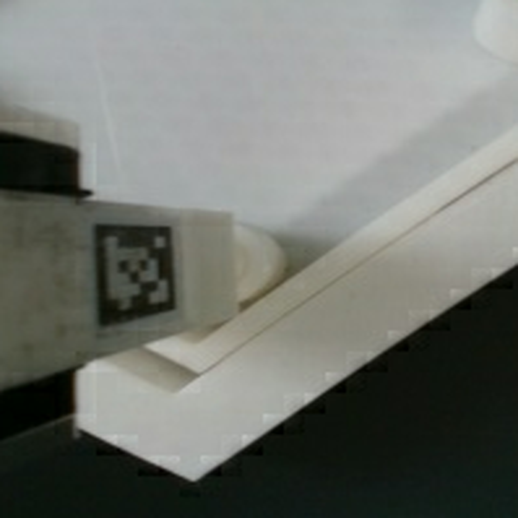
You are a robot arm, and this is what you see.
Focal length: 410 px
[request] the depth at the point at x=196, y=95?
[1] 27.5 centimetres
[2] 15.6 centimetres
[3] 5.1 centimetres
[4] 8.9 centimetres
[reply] [2]
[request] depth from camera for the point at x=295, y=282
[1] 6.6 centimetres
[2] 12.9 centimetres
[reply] [2]
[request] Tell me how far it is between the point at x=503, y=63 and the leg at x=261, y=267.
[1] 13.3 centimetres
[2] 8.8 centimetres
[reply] [2]
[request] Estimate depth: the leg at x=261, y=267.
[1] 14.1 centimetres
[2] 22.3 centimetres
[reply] [1]
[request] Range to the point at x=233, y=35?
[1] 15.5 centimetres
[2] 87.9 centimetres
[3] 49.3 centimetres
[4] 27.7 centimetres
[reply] [1]
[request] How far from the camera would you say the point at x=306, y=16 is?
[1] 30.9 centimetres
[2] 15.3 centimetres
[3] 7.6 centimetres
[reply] [2]
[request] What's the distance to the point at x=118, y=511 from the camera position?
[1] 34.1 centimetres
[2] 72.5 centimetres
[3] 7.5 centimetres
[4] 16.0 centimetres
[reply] [4]
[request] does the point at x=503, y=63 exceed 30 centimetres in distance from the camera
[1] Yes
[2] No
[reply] [2]
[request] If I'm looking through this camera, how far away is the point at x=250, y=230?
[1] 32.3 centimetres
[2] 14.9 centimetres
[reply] [2]
